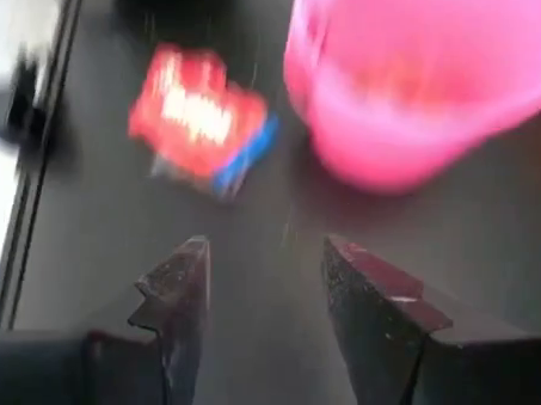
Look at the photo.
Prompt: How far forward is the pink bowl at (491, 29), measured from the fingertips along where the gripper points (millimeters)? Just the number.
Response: 169

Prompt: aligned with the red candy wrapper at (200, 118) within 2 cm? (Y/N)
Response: N

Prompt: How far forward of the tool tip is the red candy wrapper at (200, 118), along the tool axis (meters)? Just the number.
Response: 0.207

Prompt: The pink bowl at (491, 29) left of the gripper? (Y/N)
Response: N

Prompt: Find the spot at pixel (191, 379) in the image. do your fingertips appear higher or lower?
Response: higher

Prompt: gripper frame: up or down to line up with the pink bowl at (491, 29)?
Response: up

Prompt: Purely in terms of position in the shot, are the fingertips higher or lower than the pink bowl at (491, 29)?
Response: lower

